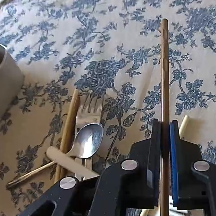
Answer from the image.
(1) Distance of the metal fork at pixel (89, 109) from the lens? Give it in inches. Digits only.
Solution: 8.9
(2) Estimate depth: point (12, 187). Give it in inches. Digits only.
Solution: 7.9
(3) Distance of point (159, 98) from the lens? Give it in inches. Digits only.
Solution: 8.6
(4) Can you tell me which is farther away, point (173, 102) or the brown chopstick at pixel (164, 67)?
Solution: point (173, 102)
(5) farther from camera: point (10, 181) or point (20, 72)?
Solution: point (20, 72)
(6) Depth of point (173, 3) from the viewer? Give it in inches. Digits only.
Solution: 12.2
